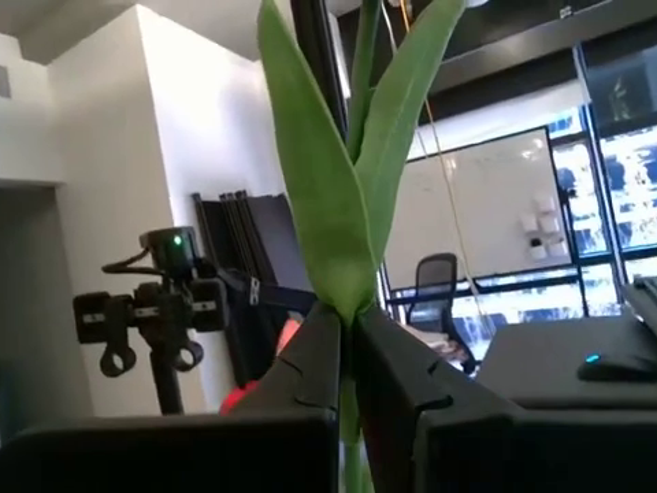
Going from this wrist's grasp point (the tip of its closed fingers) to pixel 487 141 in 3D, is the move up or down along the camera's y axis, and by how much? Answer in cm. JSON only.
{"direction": "up", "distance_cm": 69.9}

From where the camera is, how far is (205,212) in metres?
3.046

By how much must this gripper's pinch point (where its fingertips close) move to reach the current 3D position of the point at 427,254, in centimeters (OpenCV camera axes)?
(65.7, 3.2, 290.7)

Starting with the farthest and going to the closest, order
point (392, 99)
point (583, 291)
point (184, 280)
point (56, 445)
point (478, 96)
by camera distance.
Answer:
point (478, 96) > point (583, 291) > point (184, 280) > point (392, 99) > point (56, 445)

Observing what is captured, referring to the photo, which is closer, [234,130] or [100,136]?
[100,136]

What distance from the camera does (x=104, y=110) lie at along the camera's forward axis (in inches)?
121.97

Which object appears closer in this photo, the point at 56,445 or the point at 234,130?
the point at 56,445

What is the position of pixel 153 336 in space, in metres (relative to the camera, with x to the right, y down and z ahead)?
(-0.208, 0.106, 0.519)

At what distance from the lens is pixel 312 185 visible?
10.1cm

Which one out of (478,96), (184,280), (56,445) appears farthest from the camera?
(478,96)

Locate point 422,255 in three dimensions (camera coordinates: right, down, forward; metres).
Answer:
(0.630, 0.060, 3.032)

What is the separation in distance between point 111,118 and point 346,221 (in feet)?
11.357

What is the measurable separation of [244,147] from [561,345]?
9.788 ft

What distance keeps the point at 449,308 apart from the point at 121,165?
2393mm

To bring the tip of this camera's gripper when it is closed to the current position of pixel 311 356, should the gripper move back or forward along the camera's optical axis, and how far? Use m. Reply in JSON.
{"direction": "back", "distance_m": 0.035}

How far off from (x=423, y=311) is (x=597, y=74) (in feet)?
6.218

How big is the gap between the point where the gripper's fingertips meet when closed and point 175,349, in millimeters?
460

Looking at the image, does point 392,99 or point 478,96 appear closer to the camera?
point 392,99

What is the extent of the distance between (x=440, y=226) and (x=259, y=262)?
1257mm

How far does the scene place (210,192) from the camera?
313.8cm

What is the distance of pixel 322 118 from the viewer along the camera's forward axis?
0.097 m

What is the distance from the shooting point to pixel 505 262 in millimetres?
2882

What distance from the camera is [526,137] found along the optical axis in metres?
2.842

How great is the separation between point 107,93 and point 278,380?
357.6 cm

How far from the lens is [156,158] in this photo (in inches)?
114.32

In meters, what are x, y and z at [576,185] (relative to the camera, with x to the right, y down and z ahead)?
(1.617, -0.398, 2.938)

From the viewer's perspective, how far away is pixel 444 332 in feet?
8.170
